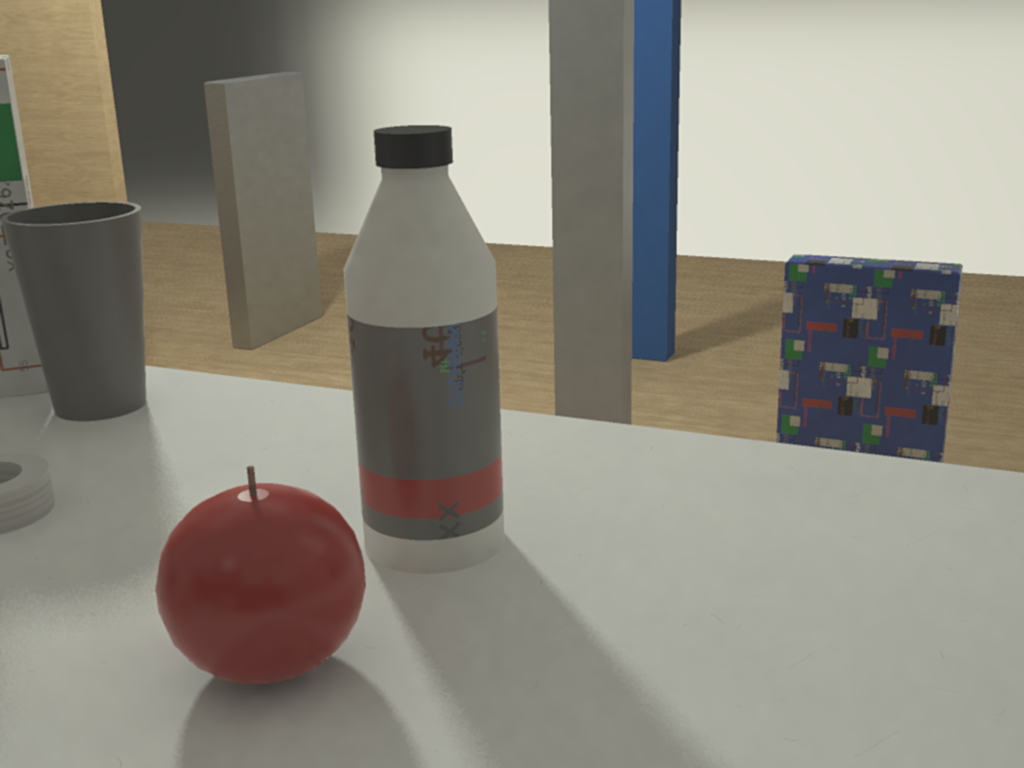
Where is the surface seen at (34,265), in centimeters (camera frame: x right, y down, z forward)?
(-25.4, -6.3, 61.9)

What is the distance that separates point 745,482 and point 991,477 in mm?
115

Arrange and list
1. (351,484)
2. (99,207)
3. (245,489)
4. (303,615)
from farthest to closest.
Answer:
(99,207) → (351,484) → (245,489) → (303,615)

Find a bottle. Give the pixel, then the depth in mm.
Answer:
(424, 364), 443 mm

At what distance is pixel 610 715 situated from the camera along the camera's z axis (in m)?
0.377

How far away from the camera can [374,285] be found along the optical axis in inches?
17.22

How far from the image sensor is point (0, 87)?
25.47 inches

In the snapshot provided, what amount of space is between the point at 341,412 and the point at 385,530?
0.641 ft

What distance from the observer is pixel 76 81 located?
311.0cm

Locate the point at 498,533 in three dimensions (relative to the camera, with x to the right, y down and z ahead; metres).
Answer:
(-0.006, 0.063, 0.486)

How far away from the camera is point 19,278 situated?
24.90 inches

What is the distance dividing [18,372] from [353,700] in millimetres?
407

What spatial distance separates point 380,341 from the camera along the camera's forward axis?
0.444m

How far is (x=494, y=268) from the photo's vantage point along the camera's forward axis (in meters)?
0.457

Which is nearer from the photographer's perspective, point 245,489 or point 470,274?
point 245,489

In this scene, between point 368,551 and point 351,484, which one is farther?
point 351,484

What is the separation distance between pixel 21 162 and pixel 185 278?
4.430m

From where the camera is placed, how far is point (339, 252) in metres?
5.358
